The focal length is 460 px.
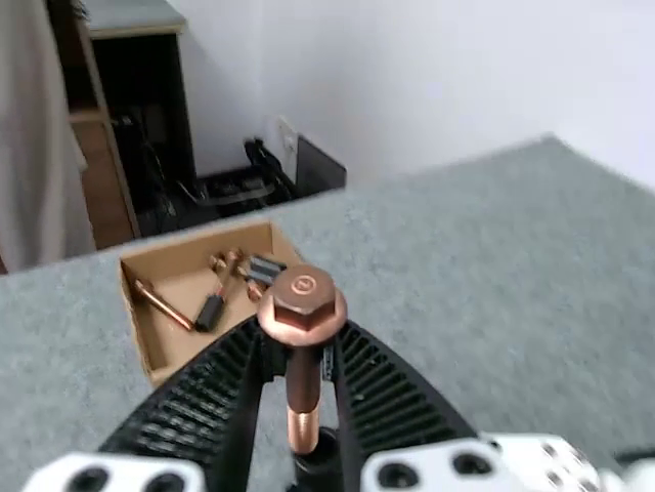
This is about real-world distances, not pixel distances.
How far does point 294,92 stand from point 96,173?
0.74 m

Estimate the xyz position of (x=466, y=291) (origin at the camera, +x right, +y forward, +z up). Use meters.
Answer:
(0.150, 0.462, -0.052)

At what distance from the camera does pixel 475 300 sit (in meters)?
0.45

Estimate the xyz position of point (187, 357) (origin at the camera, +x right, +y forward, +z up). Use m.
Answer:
(-0.114, 0.416, -0.105)

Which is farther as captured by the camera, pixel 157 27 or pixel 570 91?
pixel 157 27

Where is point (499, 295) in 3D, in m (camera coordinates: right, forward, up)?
(0.180, 0.455, -0.055)

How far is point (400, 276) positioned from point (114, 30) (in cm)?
131.9

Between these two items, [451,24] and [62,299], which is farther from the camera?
[451,24]

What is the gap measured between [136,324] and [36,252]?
65.6cm

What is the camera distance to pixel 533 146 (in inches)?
27.70

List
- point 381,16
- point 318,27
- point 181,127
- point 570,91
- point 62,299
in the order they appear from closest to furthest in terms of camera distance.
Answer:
point 62,299 → point 570,91 → point 381,16 → point 318,27 → point 181,127

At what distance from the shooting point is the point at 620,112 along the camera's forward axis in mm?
663

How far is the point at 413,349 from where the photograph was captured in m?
0.41

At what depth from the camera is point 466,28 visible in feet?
2.90

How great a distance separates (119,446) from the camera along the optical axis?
0.267 ft

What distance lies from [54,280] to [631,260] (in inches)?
24.49

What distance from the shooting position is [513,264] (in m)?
0.49

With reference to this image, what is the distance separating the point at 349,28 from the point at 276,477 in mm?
1168

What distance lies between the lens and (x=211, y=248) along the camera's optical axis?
494 mm

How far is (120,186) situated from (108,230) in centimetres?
14.5

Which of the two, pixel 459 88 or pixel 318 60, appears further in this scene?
pixel 318 60

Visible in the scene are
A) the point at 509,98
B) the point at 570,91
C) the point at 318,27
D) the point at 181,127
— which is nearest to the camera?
the point at 570,91

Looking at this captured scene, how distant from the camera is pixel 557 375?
37.7 cm
